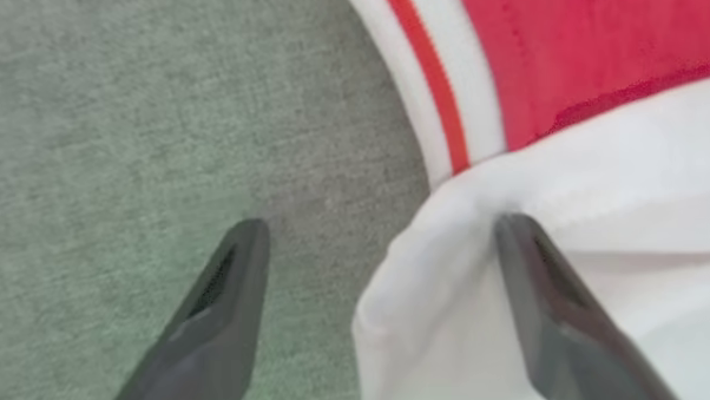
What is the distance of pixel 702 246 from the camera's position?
122mm

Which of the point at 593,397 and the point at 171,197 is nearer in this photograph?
the point at 593,397

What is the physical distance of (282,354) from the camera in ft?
0.449

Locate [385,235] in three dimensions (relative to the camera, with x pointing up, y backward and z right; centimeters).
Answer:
(-0.8, -13.0, 0.7)

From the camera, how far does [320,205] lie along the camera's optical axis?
0.130 m

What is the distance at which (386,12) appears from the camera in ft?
0.373

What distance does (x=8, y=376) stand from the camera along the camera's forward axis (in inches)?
5.65

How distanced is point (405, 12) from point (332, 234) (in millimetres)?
51

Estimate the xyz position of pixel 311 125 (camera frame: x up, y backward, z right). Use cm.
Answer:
(1.7, -12.8, -0.9)

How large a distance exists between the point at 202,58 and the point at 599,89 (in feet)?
0.286

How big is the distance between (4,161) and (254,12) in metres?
0.067

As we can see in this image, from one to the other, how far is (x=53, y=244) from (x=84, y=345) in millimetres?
24

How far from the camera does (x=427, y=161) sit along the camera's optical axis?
0.125 metres

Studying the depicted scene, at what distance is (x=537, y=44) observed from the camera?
0.387ft

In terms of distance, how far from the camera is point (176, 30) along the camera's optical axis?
0.419 ft

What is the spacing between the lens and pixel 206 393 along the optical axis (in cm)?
7.6

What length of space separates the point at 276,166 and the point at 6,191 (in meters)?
0.063

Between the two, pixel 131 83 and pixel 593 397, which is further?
pixel 131 83

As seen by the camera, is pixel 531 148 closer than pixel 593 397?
No

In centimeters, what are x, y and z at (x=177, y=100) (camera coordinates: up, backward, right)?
(2.2, -13.0, -3.9)

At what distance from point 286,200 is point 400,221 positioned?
0.085ft
